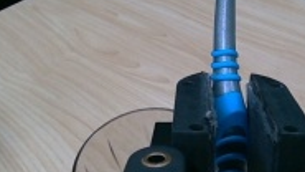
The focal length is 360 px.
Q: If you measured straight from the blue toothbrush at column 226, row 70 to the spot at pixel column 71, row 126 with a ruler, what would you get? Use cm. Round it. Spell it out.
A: twenty-nine centimetres
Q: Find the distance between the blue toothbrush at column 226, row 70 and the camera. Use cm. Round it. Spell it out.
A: ten centimetres
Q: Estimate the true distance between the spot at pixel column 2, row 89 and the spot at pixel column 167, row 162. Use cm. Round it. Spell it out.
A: forty centimetres
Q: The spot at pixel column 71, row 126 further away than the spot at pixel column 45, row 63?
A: nope
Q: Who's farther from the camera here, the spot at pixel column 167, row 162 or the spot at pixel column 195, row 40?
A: the spot at pixel column 195, row 40
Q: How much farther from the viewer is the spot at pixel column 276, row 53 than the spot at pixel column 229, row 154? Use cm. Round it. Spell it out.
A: thirty centimetres
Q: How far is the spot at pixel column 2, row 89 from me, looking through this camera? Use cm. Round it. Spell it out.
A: forty-four centimetres
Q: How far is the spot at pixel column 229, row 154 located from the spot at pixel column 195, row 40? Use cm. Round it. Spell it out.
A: thirty-six centimetres
